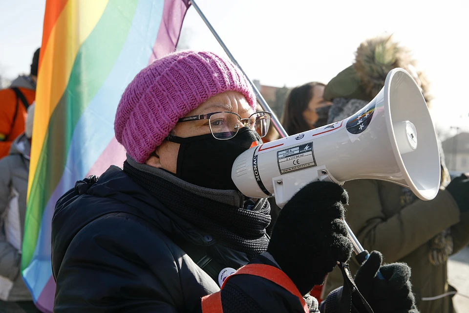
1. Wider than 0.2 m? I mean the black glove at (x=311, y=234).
No.
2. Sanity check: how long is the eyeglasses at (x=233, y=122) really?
0.155 m.
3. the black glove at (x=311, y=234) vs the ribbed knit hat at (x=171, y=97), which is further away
The ribbed knit hat.
